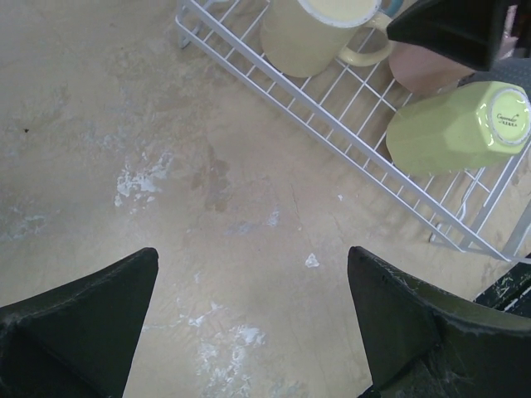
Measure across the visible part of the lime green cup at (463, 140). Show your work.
Real size: about 7.2 cm
Edge pixels: (447, 92), (473, 168)
Size in pixels = sqrt((473 - 447)^2 + (168 - 92)^2) = 80 px
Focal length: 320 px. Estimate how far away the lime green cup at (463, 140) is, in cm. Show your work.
Distance from the camera = focal length * real size / size in pixels = 320 * 7.2 / 80 = 28.8 cm
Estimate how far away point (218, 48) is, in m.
0.362
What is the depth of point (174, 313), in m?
0.349
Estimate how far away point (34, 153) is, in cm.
31.9
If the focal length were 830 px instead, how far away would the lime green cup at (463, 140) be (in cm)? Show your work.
Distance from the camera = focal length * real size / size in pixels = 830 * 7.2 / 80 = 74.7 cm
